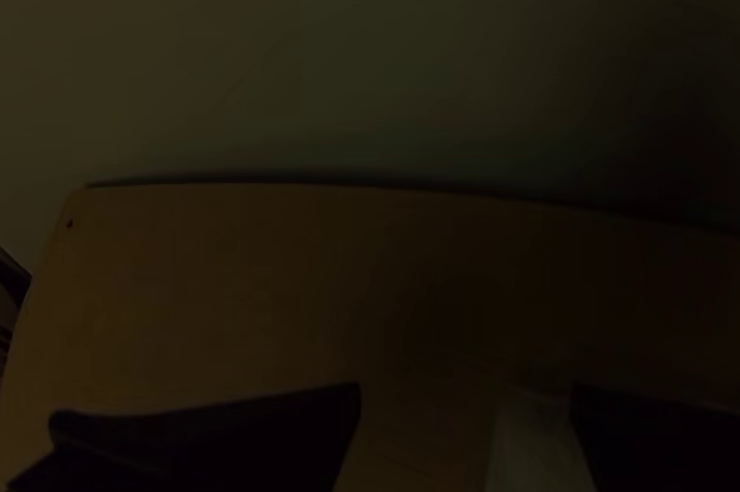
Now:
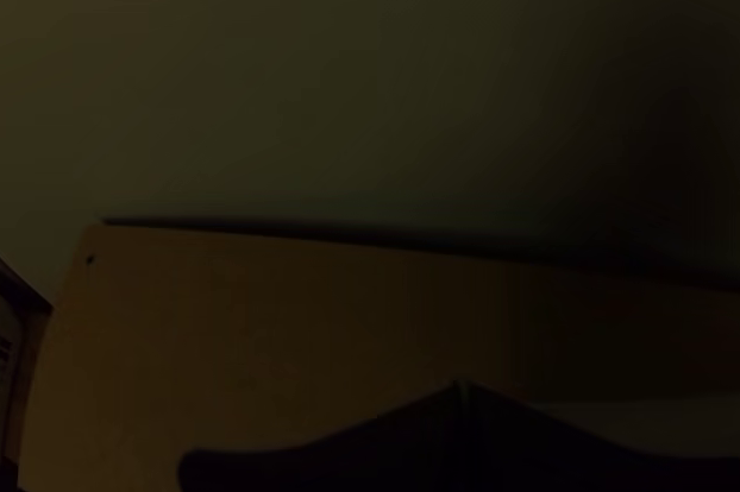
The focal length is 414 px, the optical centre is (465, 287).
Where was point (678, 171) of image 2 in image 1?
[708, 95]
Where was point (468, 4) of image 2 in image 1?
out of view
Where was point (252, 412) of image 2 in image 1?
[220, 375]
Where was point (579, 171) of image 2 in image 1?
[598, 92]
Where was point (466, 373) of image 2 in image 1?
[472, 326]
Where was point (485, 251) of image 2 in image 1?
[494, 193]
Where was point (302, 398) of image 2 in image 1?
[276, 358]
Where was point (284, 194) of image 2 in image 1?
[268, 135]
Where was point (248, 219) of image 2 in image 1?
[230, 168]
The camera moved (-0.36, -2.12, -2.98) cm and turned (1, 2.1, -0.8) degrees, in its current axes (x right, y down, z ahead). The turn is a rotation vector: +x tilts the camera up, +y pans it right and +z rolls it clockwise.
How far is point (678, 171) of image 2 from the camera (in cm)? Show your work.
In image 1: (708, 95)
Lens distortion: too large to triangulate
Estimated depth ≈ 16.9 cm
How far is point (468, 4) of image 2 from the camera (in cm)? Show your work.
In image 1: out of view, so can't triangulate
Estimated depth ≈ 10.8 cm
